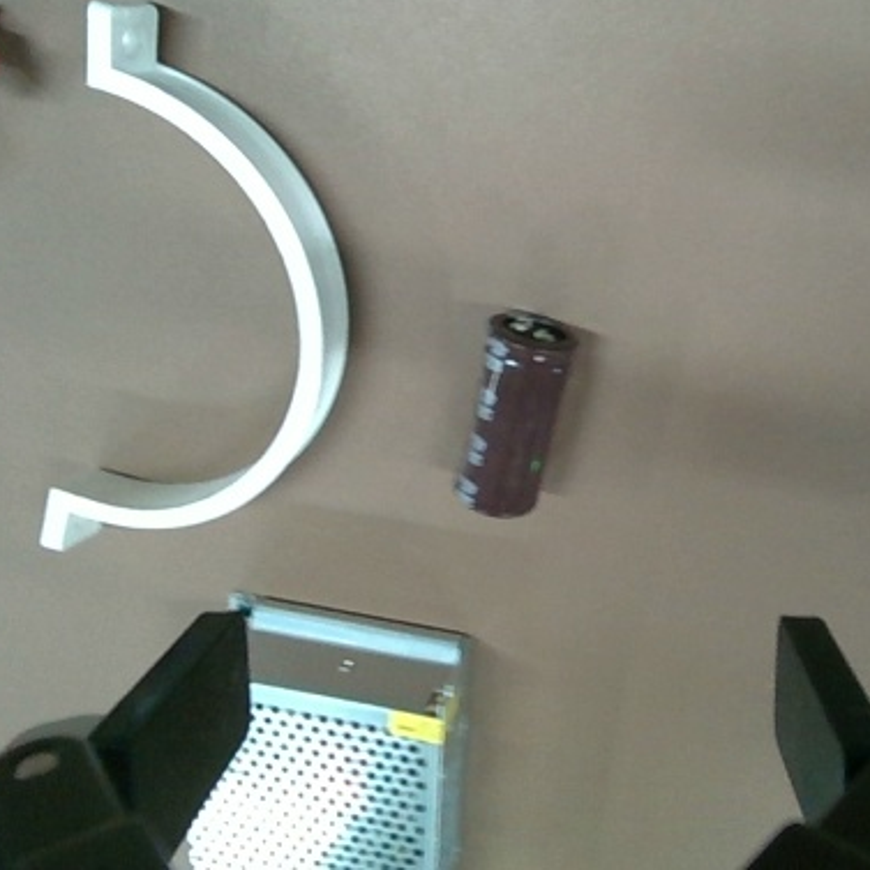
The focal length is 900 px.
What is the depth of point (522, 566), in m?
0.327
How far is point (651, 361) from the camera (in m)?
0.296
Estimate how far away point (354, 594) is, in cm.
34.3
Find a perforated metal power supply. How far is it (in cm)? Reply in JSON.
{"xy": [333, 758], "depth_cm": 31.9}
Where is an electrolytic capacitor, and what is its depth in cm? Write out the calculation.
Pixel: (515, 414)
Edges: (492, 515), (537, 314)
Apparent span = sqrt((537 - 492)^2 + (515 - 314)^2) = 206 px
True span: about 6.6 cm
Distance = focal length * true span / apparent span = 900 * 6.6 / 206 = 28.8 cm
